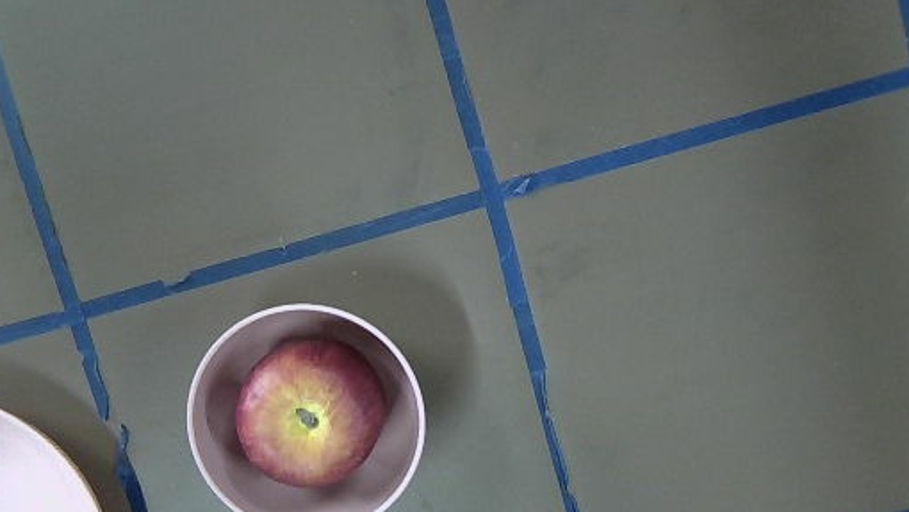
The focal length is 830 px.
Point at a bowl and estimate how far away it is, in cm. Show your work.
Pixel: (330, 511)
Opposite edges: (188, 420), (425, 420)
Size in the image = 425 - 188 = 237 px
True size ≈ 12.3 cm
Depth = focal length · true size / size in the image = 830 · 12.3 / 237 = 43.1 cm
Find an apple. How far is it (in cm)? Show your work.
Pixel: (311, 412)
Opposite edges: (276, 480), (344, 344)
Size in the image = √((344 - 276)² + (480 - 344)²) = 152 px
True size ≈ 7.5 cm
Depth = focal length · true size / size in the image = 830 · 7.5 / 152 = 41.0 cm
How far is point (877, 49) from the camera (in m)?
0.43
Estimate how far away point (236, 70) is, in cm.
44.6
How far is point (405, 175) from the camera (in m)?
0.45
